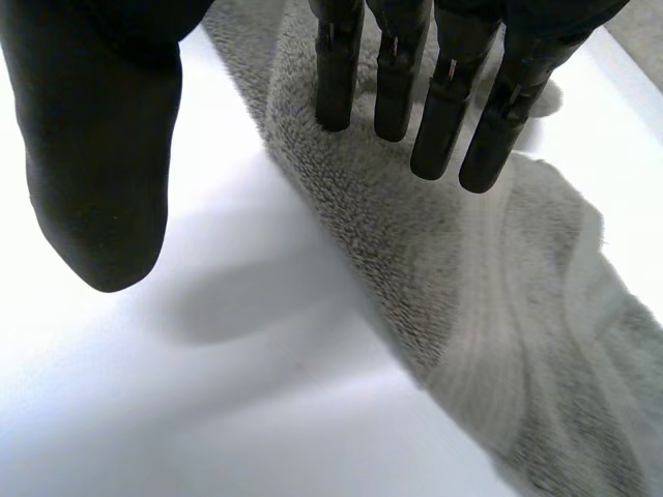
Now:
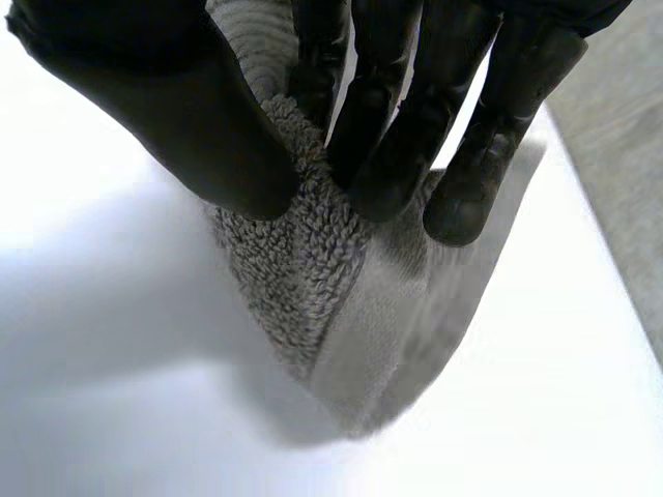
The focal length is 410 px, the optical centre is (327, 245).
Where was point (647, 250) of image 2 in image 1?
out of view
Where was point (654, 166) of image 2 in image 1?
out of view
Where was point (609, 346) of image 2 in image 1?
out of view
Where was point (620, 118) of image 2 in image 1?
out of view
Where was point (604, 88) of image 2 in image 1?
out of view
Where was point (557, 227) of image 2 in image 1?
out of view
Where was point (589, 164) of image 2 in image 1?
out of view
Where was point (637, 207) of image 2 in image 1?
out of view
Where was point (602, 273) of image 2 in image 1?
out of view
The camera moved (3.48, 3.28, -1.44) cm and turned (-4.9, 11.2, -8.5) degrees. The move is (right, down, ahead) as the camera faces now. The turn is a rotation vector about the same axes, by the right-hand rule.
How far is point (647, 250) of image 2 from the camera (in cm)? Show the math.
In image 1: out of view, so can't triangulate
Depth ≈ 57.0 cm
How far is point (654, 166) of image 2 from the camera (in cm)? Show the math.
In image 1: out of view, so can't triangulate
Depth ≈ 56.6 cm
